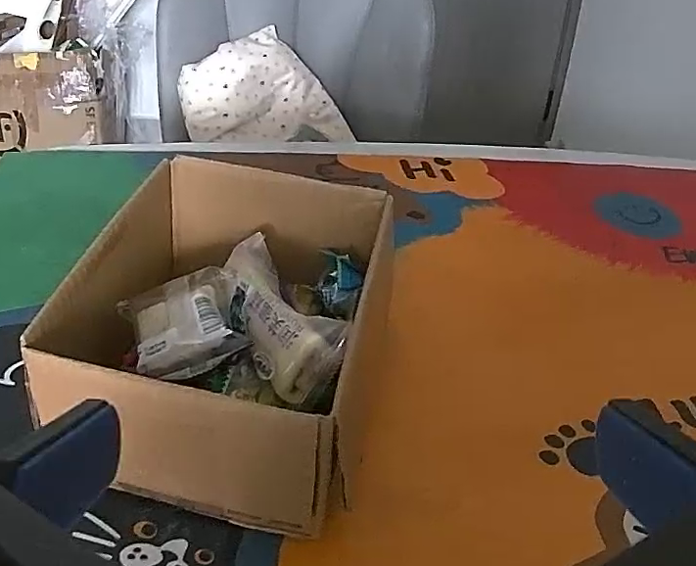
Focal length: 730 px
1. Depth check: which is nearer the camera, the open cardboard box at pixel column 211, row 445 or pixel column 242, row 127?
The open cardboard box at pixel column 211, row 445, by the look of it.
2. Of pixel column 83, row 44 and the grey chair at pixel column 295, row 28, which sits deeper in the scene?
Pixel column 83, row 44.
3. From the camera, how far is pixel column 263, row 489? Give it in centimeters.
About 34.2cm from the camera.
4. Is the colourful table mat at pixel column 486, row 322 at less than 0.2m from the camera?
nope
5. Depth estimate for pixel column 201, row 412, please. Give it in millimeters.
319mm from the camera.
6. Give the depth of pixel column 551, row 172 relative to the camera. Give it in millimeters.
The camera is 761mm from pixel column 551, row 172.
